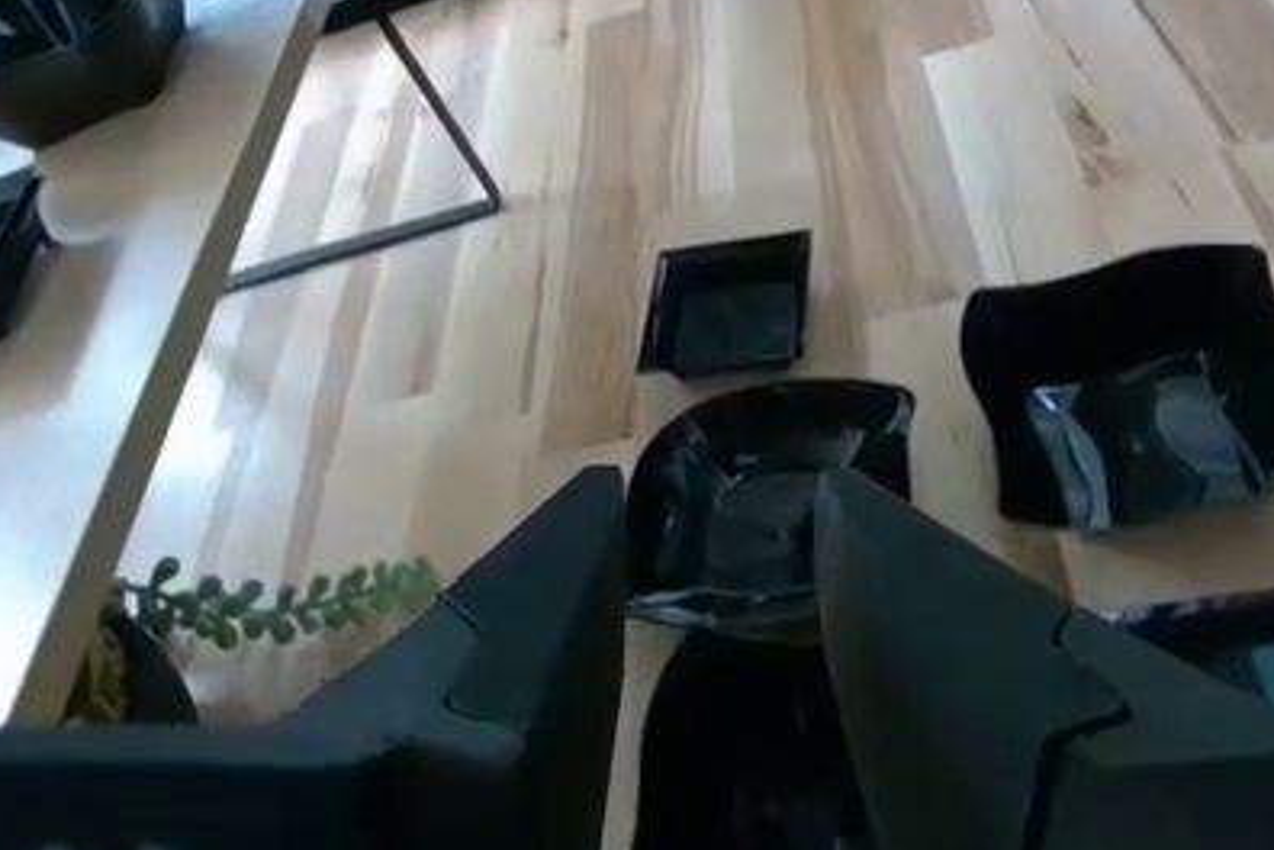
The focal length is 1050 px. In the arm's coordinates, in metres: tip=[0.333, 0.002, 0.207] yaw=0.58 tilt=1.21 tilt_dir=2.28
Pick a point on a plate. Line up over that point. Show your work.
Plate: pixel (764, 471)
Going straight down, the gripper lands: below the image
Error right in the image ≈ -0.031 m
Error up in the image ≈ 0.160 m
Image right, in the arm's axes = (cos(yaw), sin(yaw)) = (cos(0.58), sin(0.58)) = (0.836, 0.548)
Image up, in the arm's axes = (-sin(yaw), cos(yaw)) = (-0.548, 0.836)
Move = error right × image right + error up × image up = -0.031 × (0.836, 0.548) + 0.160 × (-0.548, 0.836) = (-0.114, 0.117) m
Goal = tip + move = (0.333, 0.002) + (-0.114, 0.117) = (0.219, 0.119) m
Distance to move = √((-0.114)² + 0.117²) = 0.163 m
Lined up already (within 0.02 m)? 0.163 ≥ 0.02, so no
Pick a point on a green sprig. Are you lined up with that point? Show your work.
Green sprig: pixel (252, 606)
Going straight down, the gripper lands: below the image
Error right in the image ≈ -0.242 m
Error up in the image ≈ 0.164 m
Image right, in the arm's axes = (cos(yaw), sin(yaw)) = (cos(0.58), sin(0.58)) = (0.836, 0.548)
Image up, in the arm's axes = (-sin(yaw), cos(yaw)) = (-0.548, 0.836)
Move = error right × image right + error up × image up = -0.242 × (0.836, 0.548) + 0.164 × (-0.548, 0.836) = (-0.292, 0.004) m
Goal = tip + move = (0.333, 0.002) + (-0.292, 0.004) = (0.041, 0.006) m
Distance to move = √((-0.292)² + 0.004²) = 0.292 m
Lined up (within 0.02 m)? 0.292 ≥ 0.02, so no
